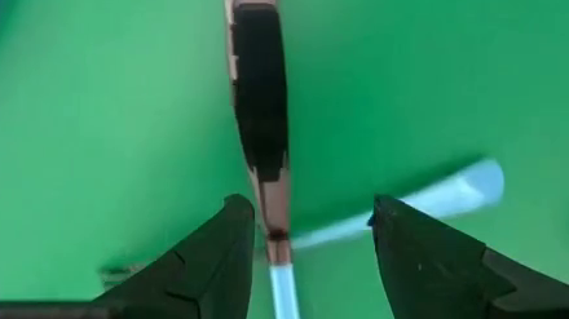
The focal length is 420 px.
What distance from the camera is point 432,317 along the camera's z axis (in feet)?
0.252

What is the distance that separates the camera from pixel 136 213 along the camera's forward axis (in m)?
0.170

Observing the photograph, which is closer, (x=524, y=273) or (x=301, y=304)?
(x=524, y=273)

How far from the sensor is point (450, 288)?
7.0cm

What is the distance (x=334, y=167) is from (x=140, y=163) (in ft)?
0.256

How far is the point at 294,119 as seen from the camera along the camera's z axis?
0.167m

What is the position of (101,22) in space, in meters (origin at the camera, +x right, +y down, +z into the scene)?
(-0.070, -0.052, 0.155)

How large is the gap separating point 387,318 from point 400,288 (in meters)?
0.106

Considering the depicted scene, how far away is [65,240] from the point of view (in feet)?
0.556

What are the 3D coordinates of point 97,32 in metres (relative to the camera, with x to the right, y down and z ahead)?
(-0.071, -0.048, 0.156)

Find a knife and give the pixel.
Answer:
(259, 89)

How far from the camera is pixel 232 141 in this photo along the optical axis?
0.549 feet

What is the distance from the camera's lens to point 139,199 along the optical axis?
0.169m

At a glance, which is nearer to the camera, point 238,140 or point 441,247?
point 441,247

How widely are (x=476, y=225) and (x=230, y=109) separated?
4.49 inches

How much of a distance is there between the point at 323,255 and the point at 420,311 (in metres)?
0.098

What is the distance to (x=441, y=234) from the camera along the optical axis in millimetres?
83

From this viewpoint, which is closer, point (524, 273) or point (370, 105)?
point (524, 273)
